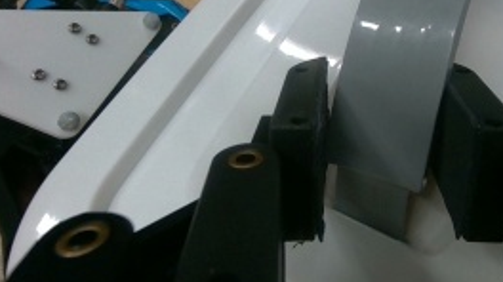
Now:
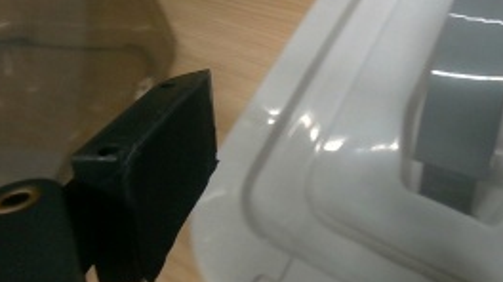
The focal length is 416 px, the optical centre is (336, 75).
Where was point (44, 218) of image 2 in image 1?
on the gripper
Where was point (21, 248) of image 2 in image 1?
on the gripper
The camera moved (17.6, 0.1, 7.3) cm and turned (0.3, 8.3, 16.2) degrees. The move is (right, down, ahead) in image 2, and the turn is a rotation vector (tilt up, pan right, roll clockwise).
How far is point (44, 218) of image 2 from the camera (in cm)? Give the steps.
Same point in image 1: it moves with the camera, so can't triangulate
Depth by eye ~ 5.3 cm
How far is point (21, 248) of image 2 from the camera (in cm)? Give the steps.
Same point in image 1: it moves with the camera, so can't triangulate
Depth by eye ~ 4.8 cm
